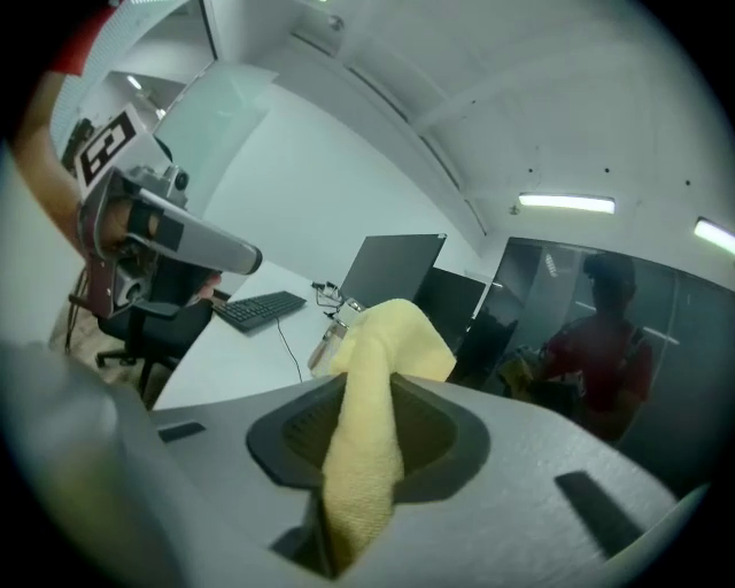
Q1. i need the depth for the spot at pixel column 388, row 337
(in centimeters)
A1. 10.5 cm

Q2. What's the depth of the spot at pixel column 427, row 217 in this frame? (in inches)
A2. 102.8 in

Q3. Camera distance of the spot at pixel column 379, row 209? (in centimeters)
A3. 218.9 cm

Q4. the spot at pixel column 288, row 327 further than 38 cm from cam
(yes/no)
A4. Yes

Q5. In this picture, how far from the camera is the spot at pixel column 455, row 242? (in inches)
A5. 120.3 in

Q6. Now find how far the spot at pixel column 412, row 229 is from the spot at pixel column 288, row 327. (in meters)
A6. 2.413 m

